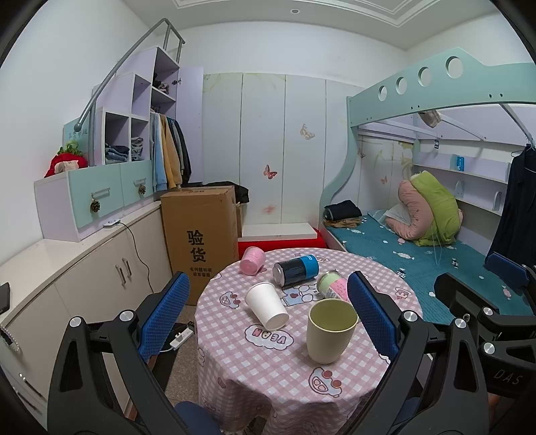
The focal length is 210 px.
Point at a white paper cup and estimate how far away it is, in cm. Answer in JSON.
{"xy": [266, 309], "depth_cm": 37.0}
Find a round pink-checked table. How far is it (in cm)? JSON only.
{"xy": [268, 374], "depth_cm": 26.6}
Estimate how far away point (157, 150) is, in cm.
120.0
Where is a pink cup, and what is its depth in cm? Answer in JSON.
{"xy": [252, 260], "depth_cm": 57.1}
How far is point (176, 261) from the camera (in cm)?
127.7
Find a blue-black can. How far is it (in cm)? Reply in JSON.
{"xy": [295, 269], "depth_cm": 51.0}
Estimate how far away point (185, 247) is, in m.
1.246
